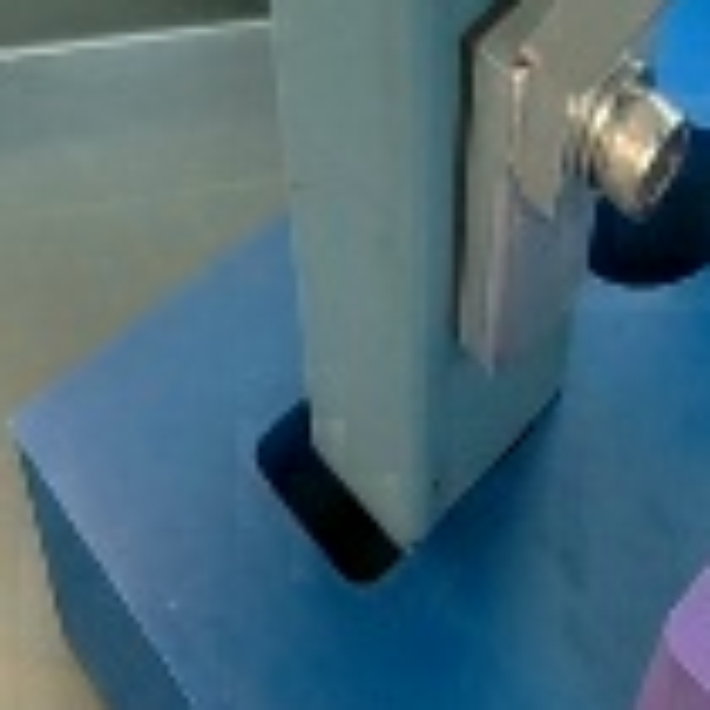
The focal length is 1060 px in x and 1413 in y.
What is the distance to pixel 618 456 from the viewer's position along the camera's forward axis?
17.5 cm

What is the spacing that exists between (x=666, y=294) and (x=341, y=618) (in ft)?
0.264

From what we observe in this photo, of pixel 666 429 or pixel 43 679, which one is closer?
pixel 666 429

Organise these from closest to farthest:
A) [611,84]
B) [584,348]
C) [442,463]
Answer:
[611,84], [442,463], [584,348]

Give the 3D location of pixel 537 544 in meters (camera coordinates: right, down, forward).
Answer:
(0.029, 0.022, 0.165)

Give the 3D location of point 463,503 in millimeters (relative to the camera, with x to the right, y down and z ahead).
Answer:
(17, 18, 168)

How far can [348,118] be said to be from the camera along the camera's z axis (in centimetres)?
12.8

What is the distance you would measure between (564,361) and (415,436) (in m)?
0.036

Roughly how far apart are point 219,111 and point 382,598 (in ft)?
0.541

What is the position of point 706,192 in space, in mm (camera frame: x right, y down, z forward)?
(76, -26, 226)

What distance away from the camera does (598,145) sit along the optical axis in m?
0.116

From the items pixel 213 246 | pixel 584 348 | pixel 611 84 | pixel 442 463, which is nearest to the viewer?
pixel 611 84

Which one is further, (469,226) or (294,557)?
(294,557)

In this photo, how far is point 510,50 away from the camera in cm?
11.8

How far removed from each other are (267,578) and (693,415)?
76mm

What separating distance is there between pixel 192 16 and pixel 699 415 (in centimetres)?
19.3

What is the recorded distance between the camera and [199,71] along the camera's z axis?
307mm

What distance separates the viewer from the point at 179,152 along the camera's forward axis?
288mm

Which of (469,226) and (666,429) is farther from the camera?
(666,429)

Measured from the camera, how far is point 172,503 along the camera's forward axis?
167 mm

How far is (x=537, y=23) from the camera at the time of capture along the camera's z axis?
11.9 centimetres

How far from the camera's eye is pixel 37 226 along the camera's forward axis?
0.271 m
